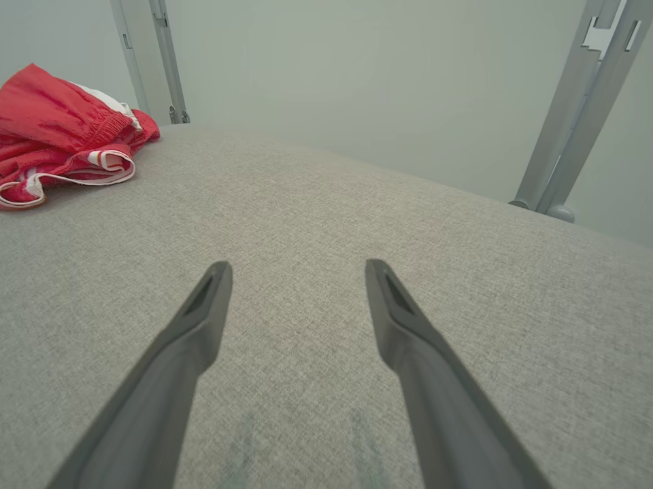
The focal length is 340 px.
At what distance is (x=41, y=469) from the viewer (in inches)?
4.80

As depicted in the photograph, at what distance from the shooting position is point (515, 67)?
0.499 metres

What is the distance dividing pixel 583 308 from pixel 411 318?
0.174 m

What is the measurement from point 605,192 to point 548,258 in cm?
38.1

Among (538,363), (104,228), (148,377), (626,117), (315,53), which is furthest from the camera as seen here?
(315,53)

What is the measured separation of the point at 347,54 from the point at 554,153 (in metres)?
0.377

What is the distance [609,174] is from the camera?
1.661ft

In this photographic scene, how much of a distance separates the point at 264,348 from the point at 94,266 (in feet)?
0.469

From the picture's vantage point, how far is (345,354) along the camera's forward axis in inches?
6.70

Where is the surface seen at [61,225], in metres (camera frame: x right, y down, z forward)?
(-0.223, -0.016, 0.255)

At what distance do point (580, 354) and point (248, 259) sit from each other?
0.624 ft

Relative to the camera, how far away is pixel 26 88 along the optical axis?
0.970 feet

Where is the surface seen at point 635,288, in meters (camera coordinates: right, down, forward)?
(0.191, 0.028, 0.224)

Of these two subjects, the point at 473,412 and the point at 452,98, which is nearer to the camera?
the point at 473,412

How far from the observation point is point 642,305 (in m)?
0.212

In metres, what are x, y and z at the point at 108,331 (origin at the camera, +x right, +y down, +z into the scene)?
(-0.122, 0.050, 0.174)

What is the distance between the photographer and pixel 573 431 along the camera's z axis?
0.482 ft

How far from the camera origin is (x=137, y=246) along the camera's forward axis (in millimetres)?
232

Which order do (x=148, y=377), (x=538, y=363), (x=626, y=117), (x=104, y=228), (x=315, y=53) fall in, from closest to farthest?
(x=148, y=377) < (x=538, y=363) < (x=104, y=228) < (x=626, y=117) < (x=315, y=53)

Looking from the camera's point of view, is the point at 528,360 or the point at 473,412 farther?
the point at 528,360

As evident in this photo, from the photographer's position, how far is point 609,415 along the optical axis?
0.154m

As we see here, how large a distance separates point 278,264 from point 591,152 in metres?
0.514
